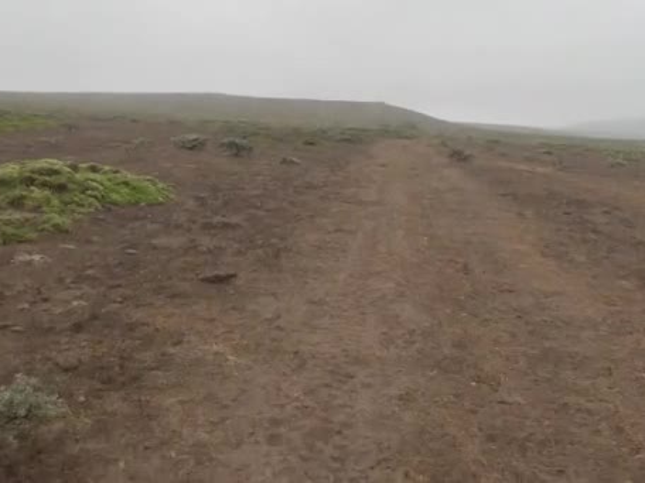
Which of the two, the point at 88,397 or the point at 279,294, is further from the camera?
the point at 279,294

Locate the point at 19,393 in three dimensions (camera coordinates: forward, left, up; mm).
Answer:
(6912, 3063, -1535)

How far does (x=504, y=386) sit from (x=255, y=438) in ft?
11.1

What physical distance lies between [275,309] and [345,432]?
4.10m

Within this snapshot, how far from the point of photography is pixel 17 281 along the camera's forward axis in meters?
12.3

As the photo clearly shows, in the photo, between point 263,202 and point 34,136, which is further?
point 34,136

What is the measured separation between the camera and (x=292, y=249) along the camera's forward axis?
51.0ft

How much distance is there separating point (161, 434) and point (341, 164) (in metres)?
27.8

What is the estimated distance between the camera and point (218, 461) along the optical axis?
7.06 m

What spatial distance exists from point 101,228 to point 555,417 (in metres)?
12.4

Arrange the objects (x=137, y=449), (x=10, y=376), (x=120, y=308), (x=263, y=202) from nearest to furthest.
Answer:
(x=137, y=449), (x=10, y=376), (x=120, y=308), (x=263, y=202)

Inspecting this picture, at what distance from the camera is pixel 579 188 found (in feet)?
90.2

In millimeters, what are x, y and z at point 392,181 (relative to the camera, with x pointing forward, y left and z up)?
(27634, -2812, 2416)

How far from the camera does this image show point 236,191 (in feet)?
78.0

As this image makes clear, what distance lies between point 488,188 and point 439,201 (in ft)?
14.7

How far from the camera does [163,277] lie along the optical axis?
13132mm

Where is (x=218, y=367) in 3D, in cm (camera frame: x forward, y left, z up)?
(925, 140, -171)

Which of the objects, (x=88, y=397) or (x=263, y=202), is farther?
(x=263, y=202)

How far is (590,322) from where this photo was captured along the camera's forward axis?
11.3 metres

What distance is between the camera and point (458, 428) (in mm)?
7830

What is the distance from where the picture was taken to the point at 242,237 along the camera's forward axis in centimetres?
1658

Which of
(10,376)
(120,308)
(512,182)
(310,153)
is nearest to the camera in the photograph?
(10,376)

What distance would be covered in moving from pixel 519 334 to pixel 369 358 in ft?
8.63
